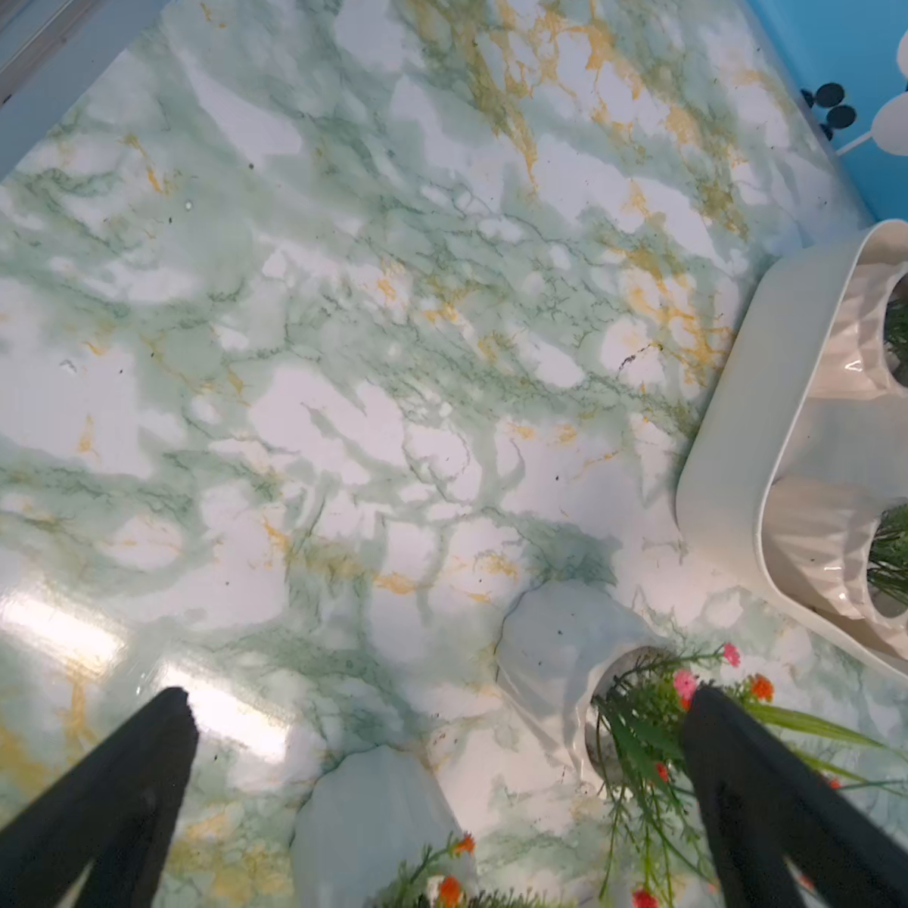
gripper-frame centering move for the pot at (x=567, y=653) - 7.6 cm right; 14.1 cm down
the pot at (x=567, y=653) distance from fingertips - 20.9 cm
